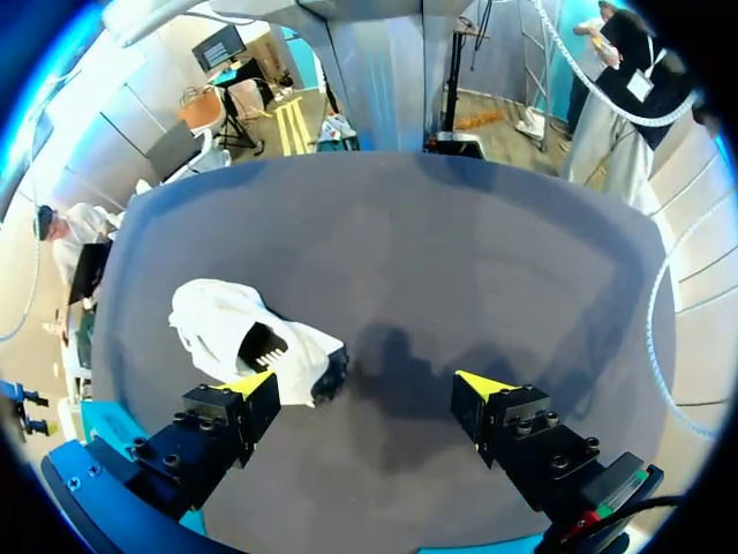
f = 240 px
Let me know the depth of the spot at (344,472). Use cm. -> 24.8 centimeters.
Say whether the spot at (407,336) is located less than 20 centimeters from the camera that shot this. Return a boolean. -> False
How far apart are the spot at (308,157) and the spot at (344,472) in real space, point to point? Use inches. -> 20.3 inches.
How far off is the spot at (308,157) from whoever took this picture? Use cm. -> 40.6 centimeters.
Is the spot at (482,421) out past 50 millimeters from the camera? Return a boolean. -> True
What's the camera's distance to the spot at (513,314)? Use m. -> 0.278 meters.
